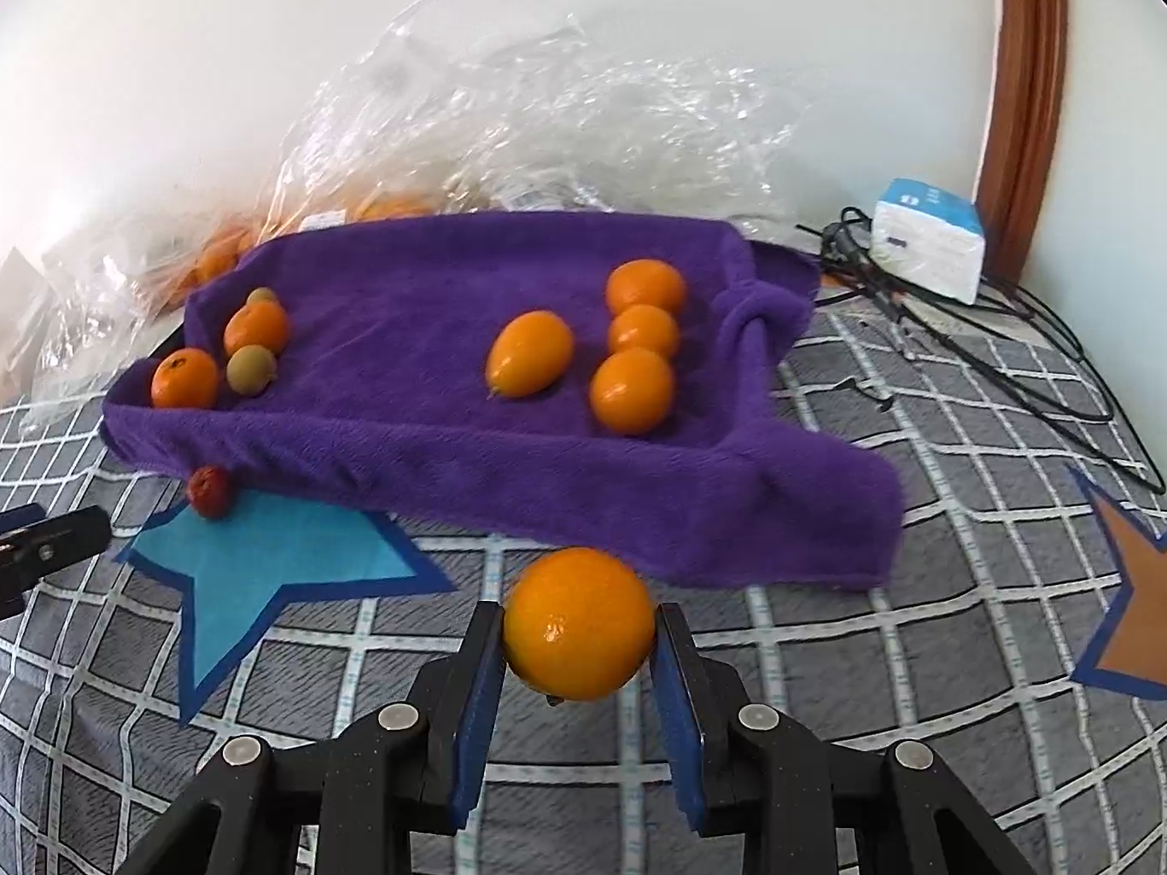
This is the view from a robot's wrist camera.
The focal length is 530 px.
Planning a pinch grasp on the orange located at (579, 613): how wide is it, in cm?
3 cm
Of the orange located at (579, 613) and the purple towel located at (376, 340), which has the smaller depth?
The orange
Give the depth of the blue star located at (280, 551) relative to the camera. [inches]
7 in
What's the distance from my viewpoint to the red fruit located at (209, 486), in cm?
18 cm
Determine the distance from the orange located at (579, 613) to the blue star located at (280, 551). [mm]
139 mm
